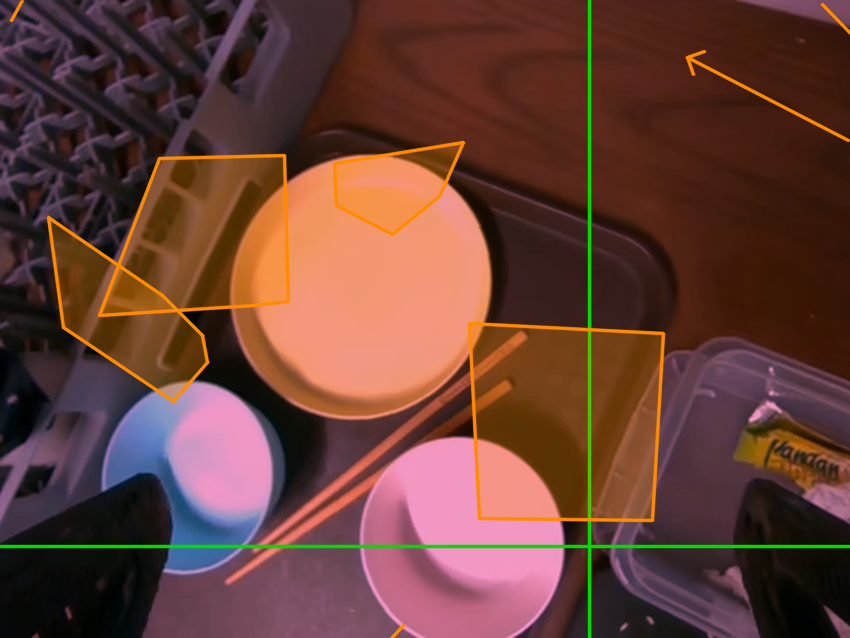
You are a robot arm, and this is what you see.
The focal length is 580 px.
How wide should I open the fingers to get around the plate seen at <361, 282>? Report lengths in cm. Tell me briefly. I'd say 19.1 centimeters.
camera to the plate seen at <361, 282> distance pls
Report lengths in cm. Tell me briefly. Close to 41.8 centimeters.
